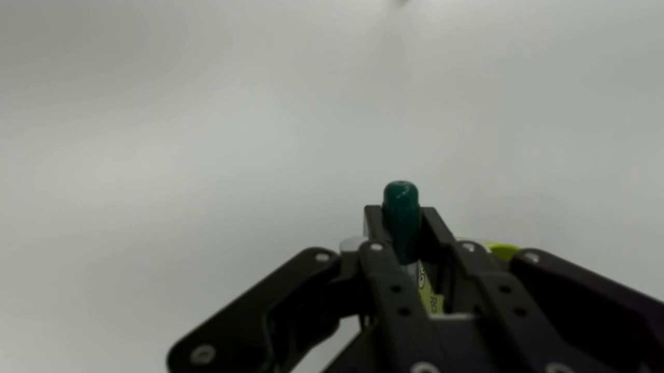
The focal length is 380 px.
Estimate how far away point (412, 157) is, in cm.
35.7
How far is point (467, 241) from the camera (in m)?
0.13
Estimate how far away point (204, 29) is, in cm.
32.5
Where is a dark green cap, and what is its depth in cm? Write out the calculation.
Pixel: (402, 216)
Opposite edges: (398, 181), (407, 263)
Apparent size = sqrt((407 - 398)^2 + (263 - 181)^2) = 82 px
True size: about 3.5 cm
Distance from the camera = focal length * true size / apparent size = 380 * 3.5 / 82 = 16.2 cm
